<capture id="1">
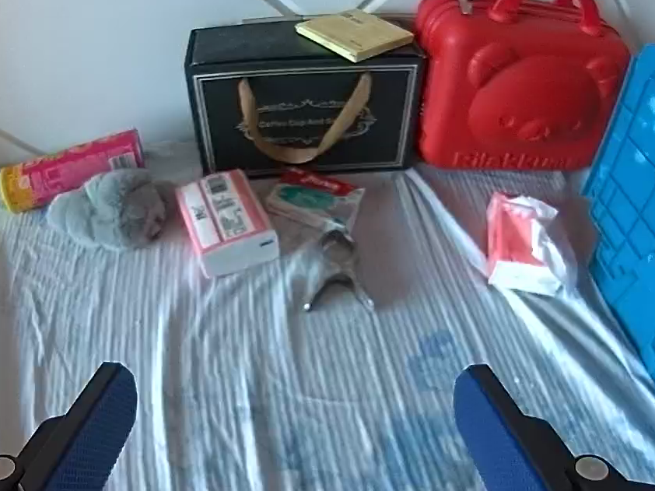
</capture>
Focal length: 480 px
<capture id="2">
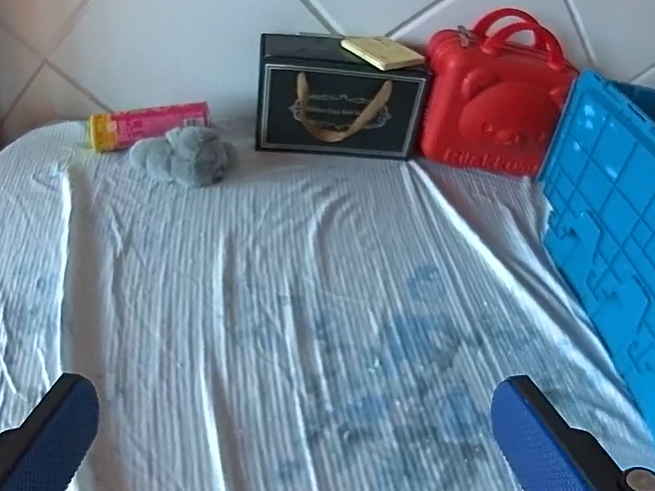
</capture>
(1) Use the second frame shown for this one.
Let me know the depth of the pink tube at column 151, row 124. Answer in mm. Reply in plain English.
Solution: 774 mm or so.
